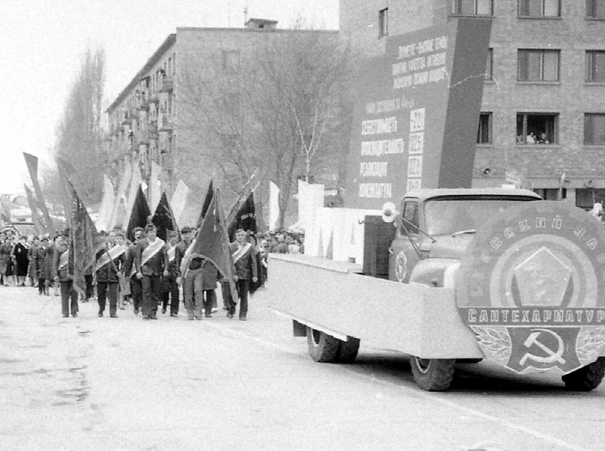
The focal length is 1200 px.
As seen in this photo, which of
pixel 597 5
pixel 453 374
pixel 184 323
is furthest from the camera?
pixel 597 5

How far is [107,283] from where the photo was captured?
26736mm

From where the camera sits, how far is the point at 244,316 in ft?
85.3

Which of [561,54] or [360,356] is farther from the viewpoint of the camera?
[561,54]

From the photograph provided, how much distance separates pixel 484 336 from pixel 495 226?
3.73 ft

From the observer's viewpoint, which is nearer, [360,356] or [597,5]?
[360,356]

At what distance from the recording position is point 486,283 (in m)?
11.5

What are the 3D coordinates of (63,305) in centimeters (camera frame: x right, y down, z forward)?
(-524, 174, 2643)

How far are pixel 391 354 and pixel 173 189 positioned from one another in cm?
4698

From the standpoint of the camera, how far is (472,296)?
38.0 feet

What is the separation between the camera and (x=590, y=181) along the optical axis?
51.3 m

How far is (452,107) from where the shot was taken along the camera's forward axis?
14.0 meters

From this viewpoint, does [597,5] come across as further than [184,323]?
Yes

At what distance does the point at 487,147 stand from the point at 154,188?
18546mm

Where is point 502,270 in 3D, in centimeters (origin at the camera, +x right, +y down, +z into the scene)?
(191, 43, 1144)

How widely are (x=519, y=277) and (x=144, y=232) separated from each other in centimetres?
1935

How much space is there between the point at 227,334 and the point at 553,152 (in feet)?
114

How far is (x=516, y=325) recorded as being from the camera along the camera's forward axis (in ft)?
37.8

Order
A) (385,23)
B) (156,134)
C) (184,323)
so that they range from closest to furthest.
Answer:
1. (184,323)
2. (385,23)
3. (156,134)

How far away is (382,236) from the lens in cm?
1382

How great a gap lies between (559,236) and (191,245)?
1677 centimetres

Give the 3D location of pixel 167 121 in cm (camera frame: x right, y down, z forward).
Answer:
(-780, -598, 6934)

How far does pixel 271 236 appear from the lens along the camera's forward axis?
38685 mm
